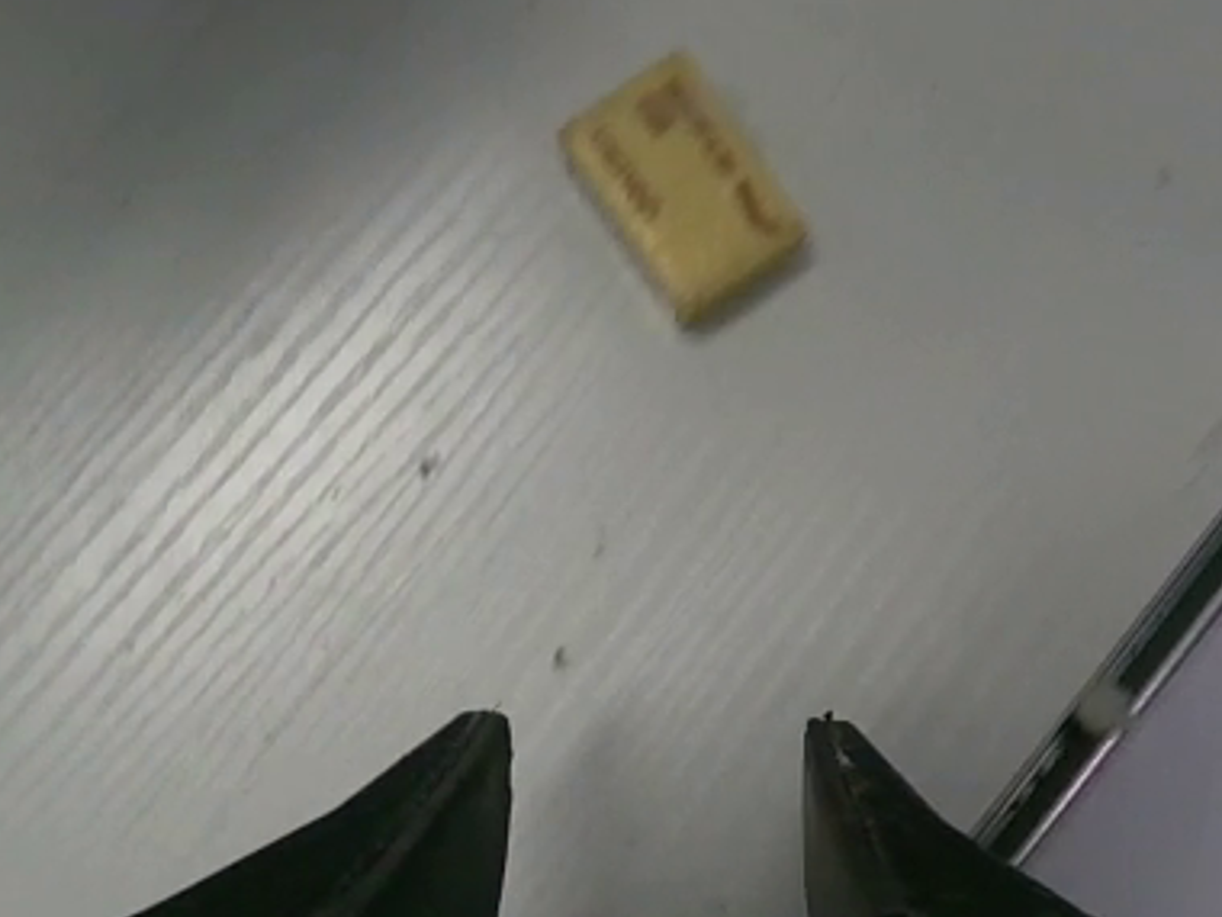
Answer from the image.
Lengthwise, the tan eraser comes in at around 3 centimeters.
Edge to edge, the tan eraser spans 2 centimeters.
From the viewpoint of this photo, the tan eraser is 18 centimeters away.
